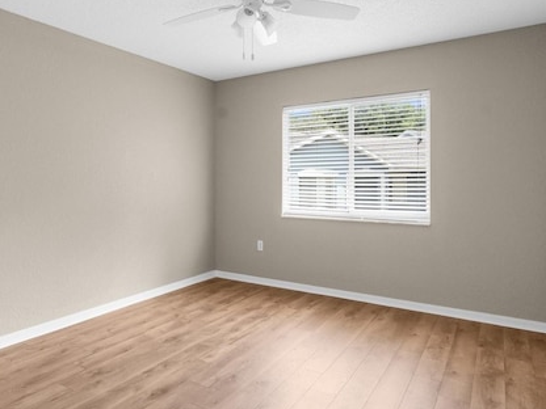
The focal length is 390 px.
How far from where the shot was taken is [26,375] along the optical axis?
2.56m

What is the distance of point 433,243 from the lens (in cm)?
377

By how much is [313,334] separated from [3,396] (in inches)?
83.3

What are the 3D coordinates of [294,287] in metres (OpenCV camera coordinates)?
(0.24, 0.94, 4.57)

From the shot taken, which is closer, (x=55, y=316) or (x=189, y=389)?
(x=189, y=389)

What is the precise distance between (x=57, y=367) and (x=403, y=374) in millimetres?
2287

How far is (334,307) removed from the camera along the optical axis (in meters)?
3.94

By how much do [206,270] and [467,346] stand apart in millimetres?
3057

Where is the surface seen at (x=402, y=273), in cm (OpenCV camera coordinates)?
(126, 66, 393)

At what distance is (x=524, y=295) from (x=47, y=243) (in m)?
4.01

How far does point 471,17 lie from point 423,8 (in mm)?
489

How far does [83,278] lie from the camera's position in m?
3.54

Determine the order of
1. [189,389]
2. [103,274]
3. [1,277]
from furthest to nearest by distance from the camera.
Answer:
[103,274] → [1,277] → [189,389]

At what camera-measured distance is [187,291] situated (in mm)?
4458

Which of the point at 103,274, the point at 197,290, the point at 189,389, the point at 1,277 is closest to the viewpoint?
the point at 189,389

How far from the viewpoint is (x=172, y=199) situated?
448cm

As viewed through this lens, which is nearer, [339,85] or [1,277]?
[1,277]

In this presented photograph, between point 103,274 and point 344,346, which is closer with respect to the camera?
point 344,346

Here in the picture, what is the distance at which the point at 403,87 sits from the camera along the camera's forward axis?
3.83 m

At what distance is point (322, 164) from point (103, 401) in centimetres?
308

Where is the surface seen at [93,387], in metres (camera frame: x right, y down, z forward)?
(-1.08, 1.10, 2.42)

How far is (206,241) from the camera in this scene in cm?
502

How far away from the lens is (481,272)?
11.7 feet
